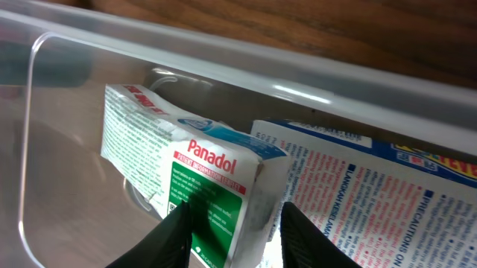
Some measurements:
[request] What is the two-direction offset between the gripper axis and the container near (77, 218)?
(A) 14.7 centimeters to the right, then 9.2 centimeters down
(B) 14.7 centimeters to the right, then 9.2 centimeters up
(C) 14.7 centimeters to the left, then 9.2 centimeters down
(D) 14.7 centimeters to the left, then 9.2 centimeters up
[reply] (C) 14.7 centimeters to the left, then 9.2 centimeters down
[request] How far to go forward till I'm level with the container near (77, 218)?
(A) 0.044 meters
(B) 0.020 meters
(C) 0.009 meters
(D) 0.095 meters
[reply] (D) 0.095 meters
